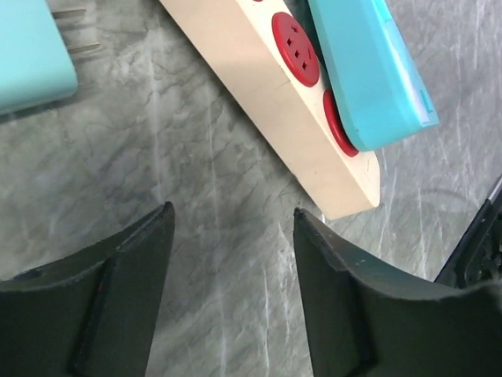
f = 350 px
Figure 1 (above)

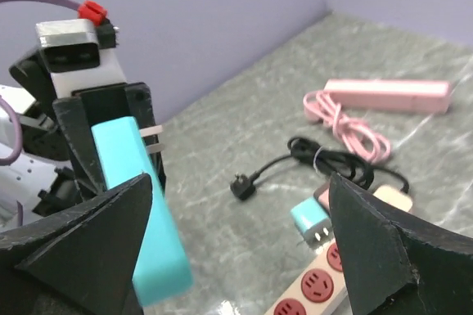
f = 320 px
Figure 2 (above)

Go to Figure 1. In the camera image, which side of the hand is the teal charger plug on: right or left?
left
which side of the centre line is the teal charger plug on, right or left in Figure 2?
right
